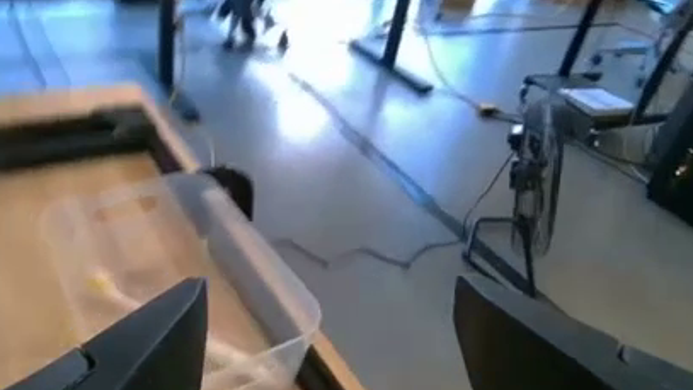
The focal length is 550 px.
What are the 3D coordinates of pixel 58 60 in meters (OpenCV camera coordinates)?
(-1.481, -0.695, 2.694)

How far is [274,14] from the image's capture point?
144.15 inches

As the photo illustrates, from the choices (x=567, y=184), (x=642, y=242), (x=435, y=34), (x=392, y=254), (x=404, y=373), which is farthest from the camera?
(x=435, y=34)

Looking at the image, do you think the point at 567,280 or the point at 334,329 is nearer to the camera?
the point at 334,329

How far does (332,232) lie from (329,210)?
0.133 metres

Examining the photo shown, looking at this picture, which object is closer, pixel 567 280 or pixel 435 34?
pixel 567 280

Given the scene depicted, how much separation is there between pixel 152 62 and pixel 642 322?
2511 mm

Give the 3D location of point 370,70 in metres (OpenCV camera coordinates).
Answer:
(0.134, -0.748, 3.361)

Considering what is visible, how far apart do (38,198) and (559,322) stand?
1.798ft

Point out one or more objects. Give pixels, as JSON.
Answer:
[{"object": "clear bin", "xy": [249, 290]}]

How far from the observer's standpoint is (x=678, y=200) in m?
2.588

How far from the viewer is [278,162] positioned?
232.7 centimetres

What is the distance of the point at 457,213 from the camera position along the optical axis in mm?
2255

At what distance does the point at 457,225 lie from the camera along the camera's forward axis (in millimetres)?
2186

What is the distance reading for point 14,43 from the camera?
9.064 ft

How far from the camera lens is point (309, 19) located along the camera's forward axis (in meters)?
3.952

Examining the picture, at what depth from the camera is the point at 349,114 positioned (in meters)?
2.817

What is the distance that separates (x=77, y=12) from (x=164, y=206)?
3.338 metres
